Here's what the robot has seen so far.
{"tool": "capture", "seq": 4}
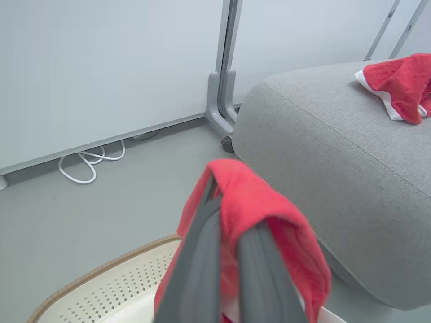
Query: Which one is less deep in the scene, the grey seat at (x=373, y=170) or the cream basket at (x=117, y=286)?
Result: grey seat
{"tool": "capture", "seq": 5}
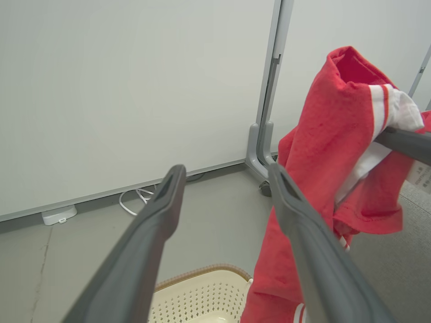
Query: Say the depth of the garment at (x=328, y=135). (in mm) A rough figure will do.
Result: 154
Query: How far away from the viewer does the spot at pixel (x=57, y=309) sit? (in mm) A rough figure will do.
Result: 517
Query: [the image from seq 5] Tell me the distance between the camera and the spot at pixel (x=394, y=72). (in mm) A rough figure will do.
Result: 1060
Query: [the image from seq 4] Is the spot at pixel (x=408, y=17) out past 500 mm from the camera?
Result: Yes
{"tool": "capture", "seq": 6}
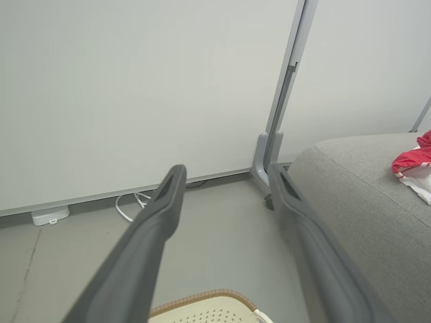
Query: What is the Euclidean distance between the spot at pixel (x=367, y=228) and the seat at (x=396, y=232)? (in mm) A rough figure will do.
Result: 49
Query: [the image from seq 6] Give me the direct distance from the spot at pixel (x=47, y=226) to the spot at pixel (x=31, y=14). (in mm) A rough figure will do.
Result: 552
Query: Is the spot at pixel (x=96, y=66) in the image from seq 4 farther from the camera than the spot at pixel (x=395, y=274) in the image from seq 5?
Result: Yes
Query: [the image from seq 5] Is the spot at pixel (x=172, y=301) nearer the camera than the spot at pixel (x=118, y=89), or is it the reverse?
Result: spot at pixel (x=172, y=301)
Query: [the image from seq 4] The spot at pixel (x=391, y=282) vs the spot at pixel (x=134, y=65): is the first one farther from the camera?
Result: No
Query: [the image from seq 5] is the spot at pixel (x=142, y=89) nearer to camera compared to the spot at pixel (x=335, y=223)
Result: No
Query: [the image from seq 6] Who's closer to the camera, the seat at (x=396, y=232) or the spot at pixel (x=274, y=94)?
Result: seat at (x=396, y=232)
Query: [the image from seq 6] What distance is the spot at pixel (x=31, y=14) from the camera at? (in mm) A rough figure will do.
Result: 423
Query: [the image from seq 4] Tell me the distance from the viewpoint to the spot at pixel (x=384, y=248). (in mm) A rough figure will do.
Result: 340
